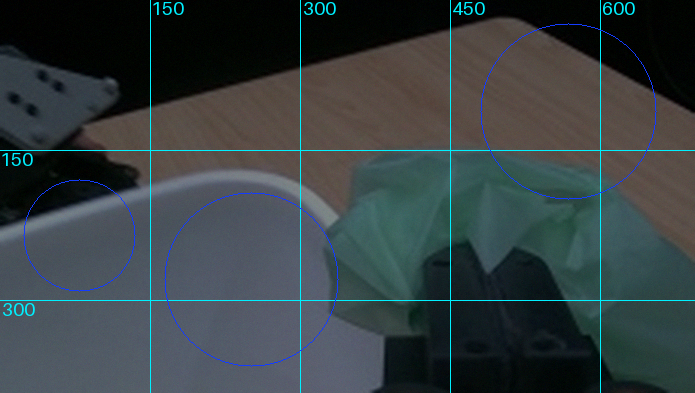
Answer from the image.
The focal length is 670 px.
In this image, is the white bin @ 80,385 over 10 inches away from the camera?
no
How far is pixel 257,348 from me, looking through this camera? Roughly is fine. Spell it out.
nine inches
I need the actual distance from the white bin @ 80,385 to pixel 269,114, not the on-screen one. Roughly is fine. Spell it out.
fifteen inches
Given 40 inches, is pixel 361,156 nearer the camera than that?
yes
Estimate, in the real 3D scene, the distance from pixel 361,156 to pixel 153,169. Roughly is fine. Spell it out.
six inches
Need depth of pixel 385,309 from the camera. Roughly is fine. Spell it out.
five inches
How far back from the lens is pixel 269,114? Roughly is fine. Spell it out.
twenty-two inches
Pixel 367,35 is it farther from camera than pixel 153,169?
yes
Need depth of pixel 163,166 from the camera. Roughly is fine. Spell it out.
twenty inches
